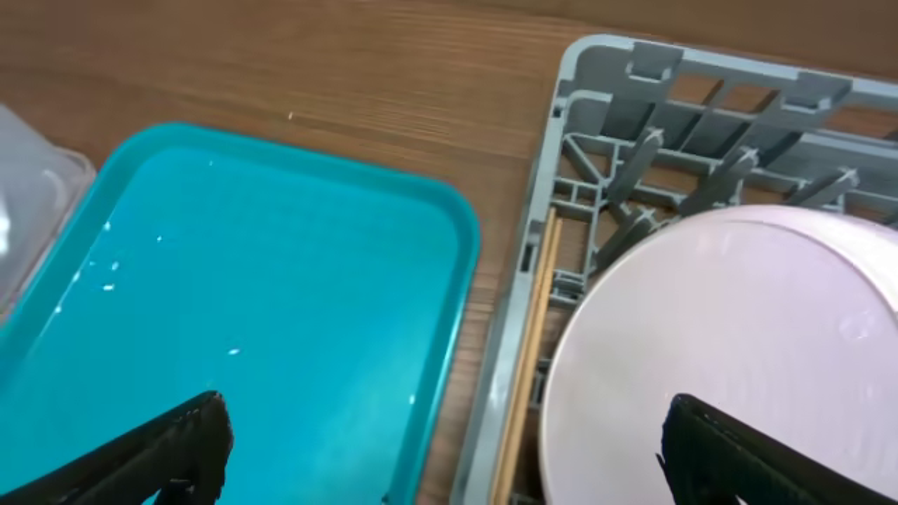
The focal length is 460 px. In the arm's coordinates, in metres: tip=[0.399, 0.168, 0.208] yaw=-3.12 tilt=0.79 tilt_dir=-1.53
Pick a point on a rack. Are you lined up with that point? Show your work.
Rack: pixel (616, 84)
Spot straight below the gripper: (451, 422)
Error right in the picture ≈ 0.109 m
Error up in the picture ≈ 0.210 m
Picture right, in the arm's axes = (cos(yaw), sin(yaw)) = (cos(-3.12), sin(-3.12)) = (-1.000, -0.022)
Picture up, in the arm's axes = (-sin(yaw), cos(yaw)) = (0.022, -1.000)
Move = error right × picture right + error up × picture up = 0.109 × (-1.000, -0.022) + 0.210 × (0.022, -1.000) = (-0.104, -0.212) m
New position = tip + move = (0.399, 0.168) + (-0.104, -0.212) = (0.295, -0.044) m
Distance to move = √((-0.104)² + (-0.212)²) = 0.236 m
Lined up (within 0.02 m)? 0.236 ≥ 0.02, so no
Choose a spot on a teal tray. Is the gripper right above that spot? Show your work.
Teal tray: pixel (253, 309)
Spot straight below the gripper: (451, 422)
Error right in the picture ≈ -0.142 m
Error up in the picture ≈ 0.073 m
Picture right, in the arm's axes = (cos(yaw), sin(yaw)) = (cos(-3.12), sin(-3.12)) = (-1.000, -0.022)
Picture up, in the arm's axes = (-sin(yaw), cos(yaw)) = (0.022, -1.000)
Move = error right × picture right + error up × picture up = -0.142 × (-1.000, -0.022) + 0.073 × (0.022, -1.000) = (0.144, -0.070) m
New position = tip + move = (0.399, 0.168) + (0.144, -0.070) = (0.543, 0.098) m
Distance to move = √(0.144² + (-0.070)²) = 0.160 m
Lined up (within 0.02 m)? 0.160 ≥ 0.02, so no
